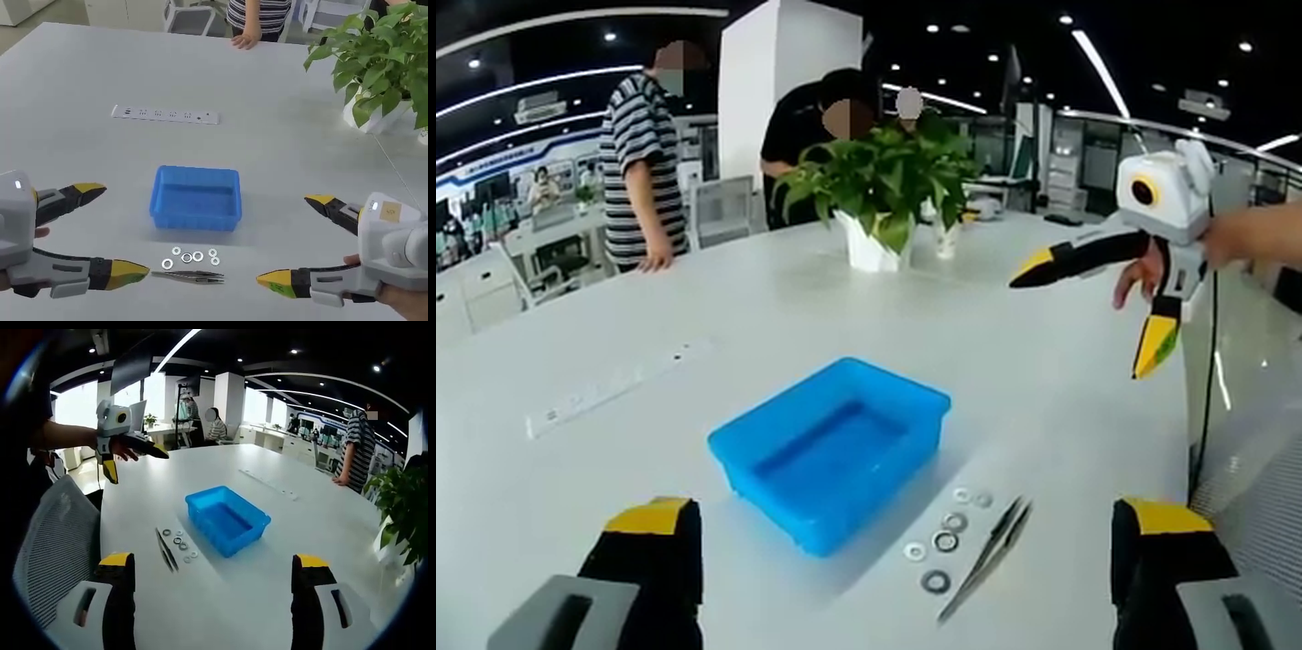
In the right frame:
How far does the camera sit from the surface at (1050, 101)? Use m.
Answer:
4.499 metres
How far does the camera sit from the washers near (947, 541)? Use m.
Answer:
0.237 metres
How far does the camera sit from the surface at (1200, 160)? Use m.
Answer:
0.190 metres
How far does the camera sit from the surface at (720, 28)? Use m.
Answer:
3.152 metres
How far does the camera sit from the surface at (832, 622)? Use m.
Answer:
0.182 metres
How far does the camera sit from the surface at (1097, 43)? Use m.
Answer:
2.862 metres
